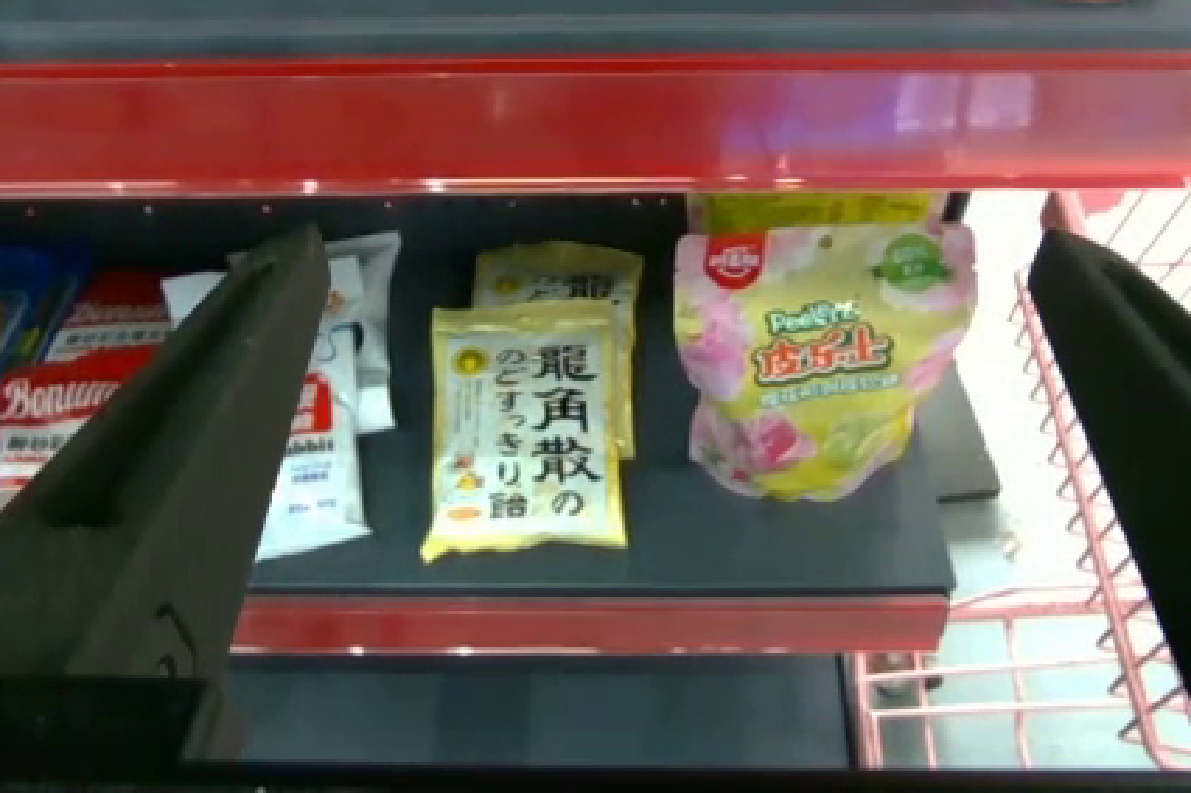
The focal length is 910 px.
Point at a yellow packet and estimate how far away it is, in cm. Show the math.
Position in the image: (525, 357)
Endpoints: (509, 307), (524, 548)
Size in the image = √((524 − 509)² + (548 − 307)²) = 241 px
True size ≈ 17.7 cm
Distance = focal length × true size ÷ size in the image = 910 × 17.7 ÷ 241 = 66.8 cm
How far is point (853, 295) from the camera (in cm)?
53.4
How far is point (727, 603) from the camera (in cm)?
63.3
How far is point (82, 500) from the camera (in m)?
0.080
